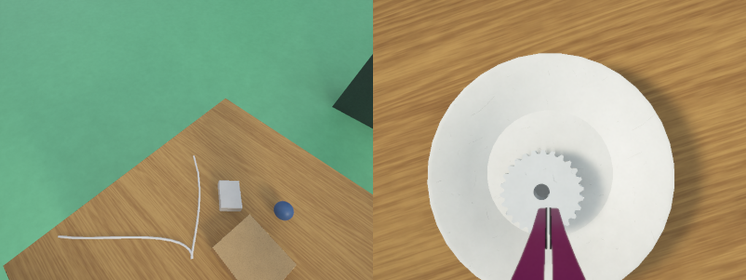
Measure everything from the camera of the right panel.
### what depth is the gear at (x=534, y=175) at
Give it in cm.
Depth: 16.1 cm.

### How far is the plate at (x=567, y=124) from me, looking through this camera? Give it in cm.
17.5 cm, roughly.

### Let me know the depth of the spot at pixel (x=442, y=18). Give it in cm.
Maybe 18.5 cm.

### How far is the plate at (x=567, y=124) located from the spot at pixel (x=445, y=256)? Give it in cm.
approx 12.9 cm

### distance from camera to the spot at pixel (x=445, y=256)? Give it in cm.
Looks like 17.3 cm.

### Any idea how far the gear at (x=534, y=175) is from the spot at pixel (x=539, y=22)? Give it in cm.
~11.3 cm

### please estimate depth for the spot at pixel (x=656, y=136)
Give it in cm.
The depth is 16.0 cm.

